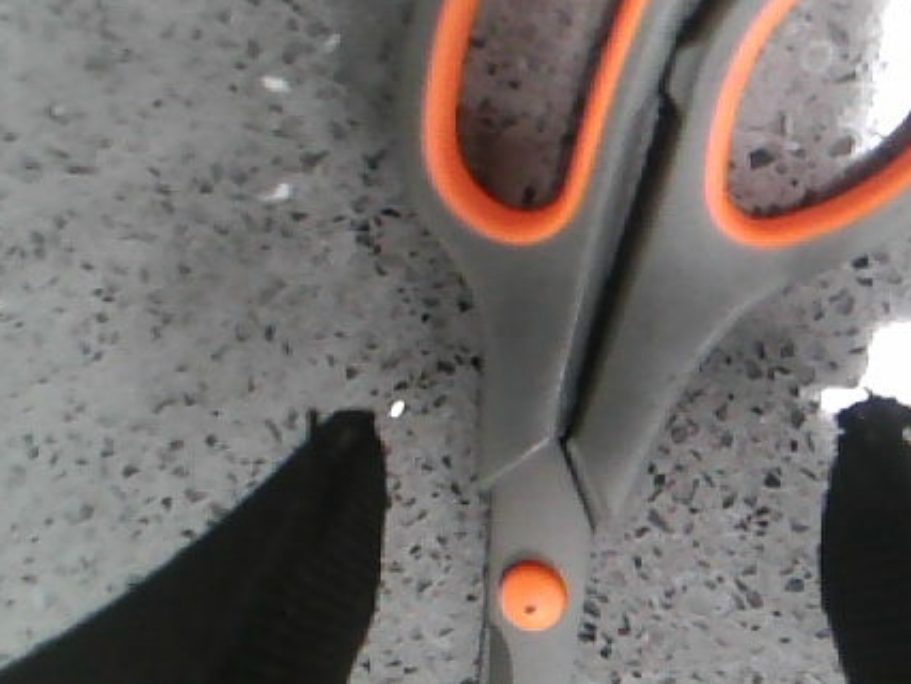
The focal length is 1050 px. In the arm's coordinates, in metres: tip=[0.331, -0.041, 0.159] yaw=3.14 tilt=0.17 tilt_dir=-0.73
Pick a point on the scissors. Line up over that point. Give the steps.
Scissors: pixel (604, 287)
Spot straight below the gripper: (634, 361)
Error right in the image ≈ -0.005 m
Error up in the image ≈ 0.010 m
Image right, in the arm's axes = (cos(yaw), sin(yaw)) = (cos(3.14), sin(3.14)) = (-1.000, 0.002)
Image up, in the arm's axes = (-sin(yaw), cos(yaw)) = (-0.002, -1.000)
Move = error right × image right + error up × image up = -0.005 × (-1.000, 0.002) + 0.010 × (-0.002, -1.000) = (0.005, -0.010) m
New position = tip + move = (0.331, -0.041) + (0.005, -0.010) = (0.336, -0.051) m
Distance to move = √(0.005² + (-0.010)²) = 0.011 m
Already lined up (within 0.02 m)? 0.011 < 0.02, so yes
